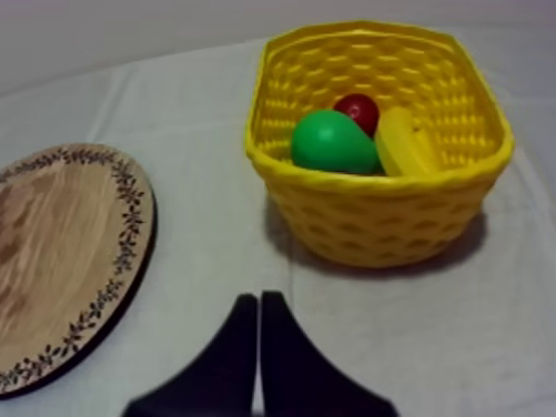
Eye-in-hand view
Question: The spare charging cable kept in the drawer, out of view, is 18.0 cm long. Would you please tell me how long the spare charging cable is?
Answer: The spare charging cable is 18.0 cm long.

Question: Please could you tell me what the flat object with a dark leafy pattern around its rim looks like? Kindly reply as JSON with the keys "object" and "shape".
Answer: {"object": "wooden board or plate", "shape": "round"}

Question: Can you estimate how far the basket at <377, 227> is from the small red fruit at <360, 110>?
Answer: ~15.9 cm.

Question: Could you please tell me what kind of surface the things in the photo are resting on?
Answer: They are resting on a surface covered with a white cloth.

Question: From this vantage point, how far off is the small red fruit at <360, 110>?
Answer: ~38.5 cm.

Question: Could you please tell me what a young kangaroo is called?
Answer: A young kangaroo is called a joey.

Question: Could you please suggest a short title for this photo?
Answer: Toy fruit beside a round board

